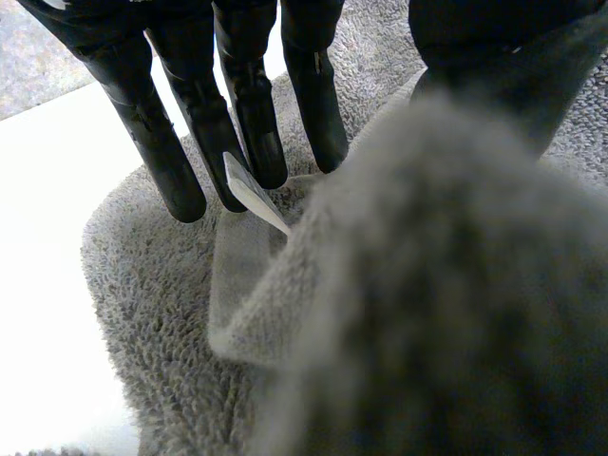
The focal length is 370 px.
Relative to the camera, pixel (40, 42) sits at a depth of 48.0 centimetres.
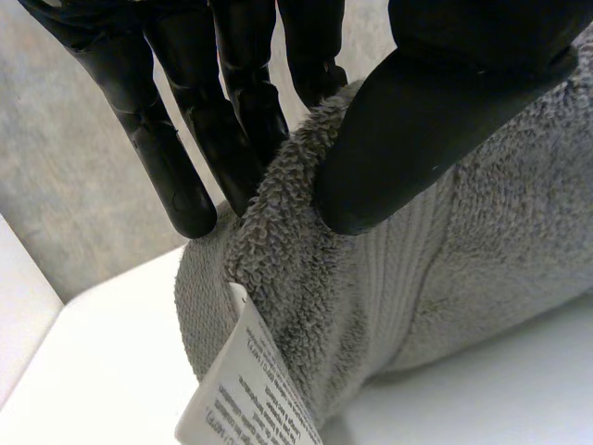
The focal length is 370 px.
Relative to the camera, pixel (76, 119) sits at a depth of 62.8 centimetres.
